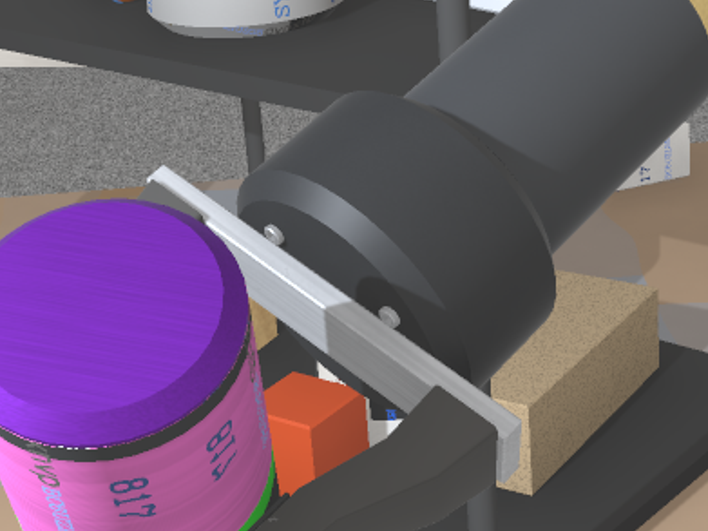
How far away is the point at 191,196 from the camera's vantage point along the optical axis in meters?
0.389

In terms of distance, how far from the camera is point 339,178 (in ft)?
1.175

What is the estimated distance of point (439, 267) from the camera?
35.3 cm

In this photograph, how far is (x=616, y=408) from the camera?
30.00 inches

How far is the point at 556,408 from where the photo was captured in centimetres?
70.8

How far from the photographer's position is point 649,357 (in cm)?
78.5

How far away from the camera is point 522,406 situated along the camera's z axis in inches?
27.05

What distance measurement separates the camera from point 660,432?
2.435ft

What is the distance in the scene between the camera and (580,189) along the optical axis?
0.388m

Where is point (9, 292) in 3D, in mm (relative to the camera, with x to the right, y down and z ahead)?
(-61, 5, 305)
